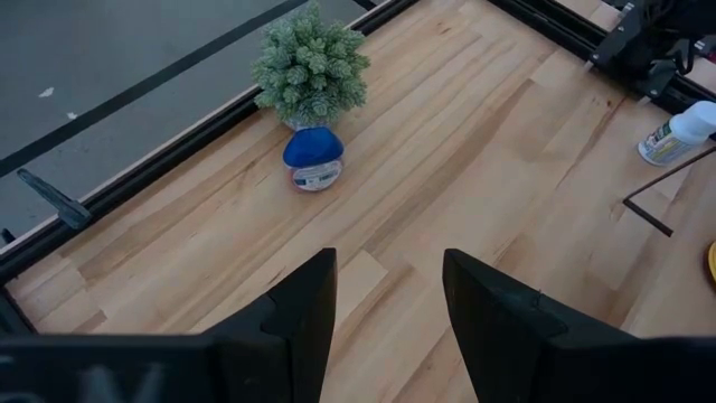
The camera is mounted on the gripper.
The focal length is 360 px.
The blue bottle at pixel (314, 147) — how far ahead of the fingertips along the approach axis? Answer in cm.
30.3 cm
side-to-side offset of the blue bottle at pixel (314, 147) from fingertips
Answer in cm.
Left: 6.2 cm
